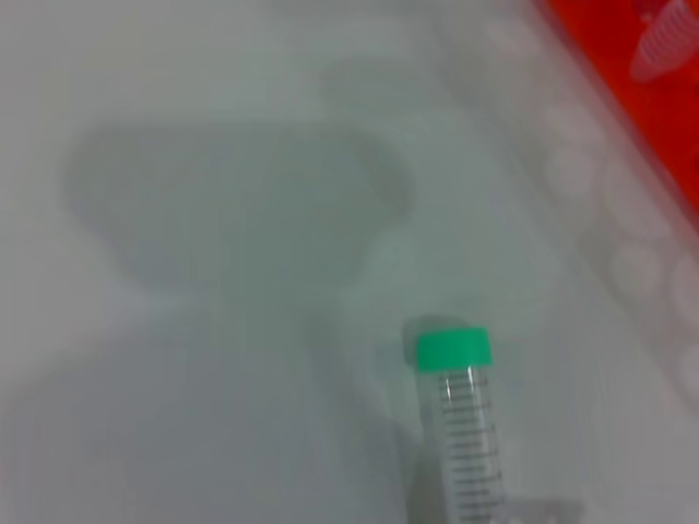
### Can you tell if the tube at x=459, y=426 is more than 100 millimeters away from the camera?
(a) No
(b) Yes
b

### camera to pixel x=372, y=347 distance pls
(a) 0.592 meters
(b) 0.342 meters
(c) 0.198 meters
c

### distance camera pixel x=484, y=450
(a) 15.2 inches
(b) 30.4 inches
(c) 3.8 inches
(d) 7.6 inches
d

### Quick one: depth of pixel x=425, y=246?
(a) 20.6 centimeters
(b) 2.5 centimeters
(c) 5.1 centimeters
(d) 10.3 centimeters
a

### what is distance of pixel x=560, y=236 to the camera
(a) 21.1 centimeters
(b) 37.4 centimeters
a

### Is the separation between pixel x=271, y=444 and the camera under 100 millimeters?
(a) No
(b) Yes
a

